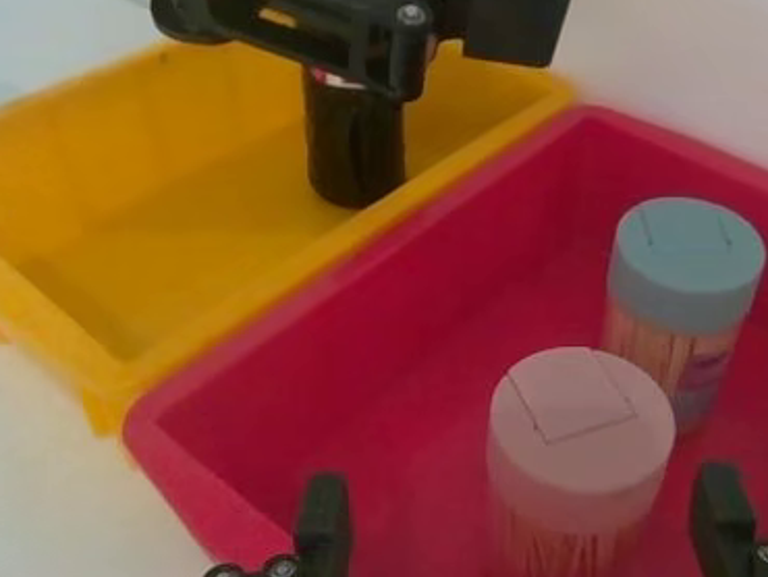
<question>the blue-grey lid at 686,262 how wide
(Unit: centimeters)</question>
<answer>4.7</answer>
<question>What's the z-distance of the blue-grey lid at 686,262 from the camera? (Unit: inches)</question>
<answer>10.2</answer>
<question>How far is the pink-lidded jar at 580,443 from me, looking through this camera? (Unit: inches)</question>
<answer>8.2</answer>
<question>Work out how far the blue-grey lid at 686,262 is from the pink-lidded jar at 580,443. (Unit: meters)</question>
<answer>0.081</answer>
